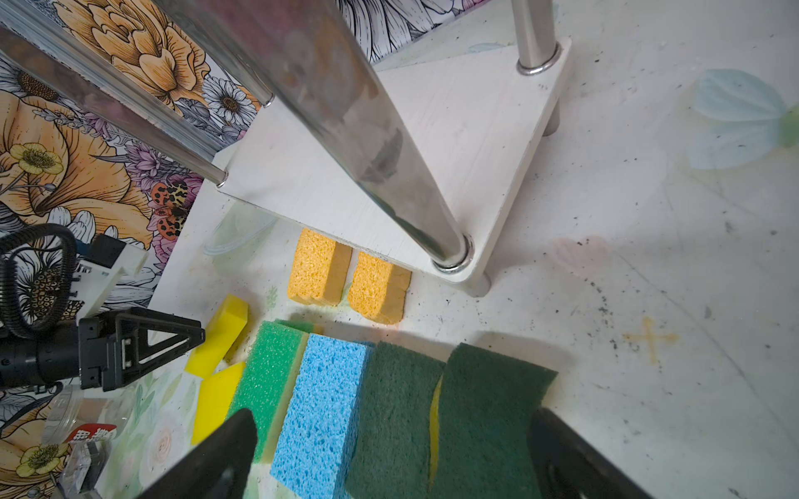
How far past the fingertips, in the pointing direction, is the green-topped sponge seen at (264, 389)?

13.9 centimeters

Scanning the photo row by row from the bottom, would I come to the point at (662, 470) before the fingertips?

yes

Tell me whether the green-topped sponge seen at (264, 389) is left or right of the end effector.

left

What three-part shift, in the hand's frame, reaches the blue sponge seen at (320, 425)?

6.0 centimeters left, 13.8 centimeters down, 9.8 centimeters forward

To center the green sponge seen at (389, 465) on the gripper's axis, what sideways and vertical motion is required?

0.0 centimeters right, 12.9 centimeters down

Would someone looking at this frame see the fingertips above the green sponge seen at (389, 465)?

yes

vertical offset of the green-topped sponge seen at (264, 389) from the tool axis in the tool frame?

14.3 centimeters down

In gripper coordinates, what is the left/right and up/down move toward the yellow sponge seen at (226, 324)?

21.9 centimeters left, 14.9 centimeters down

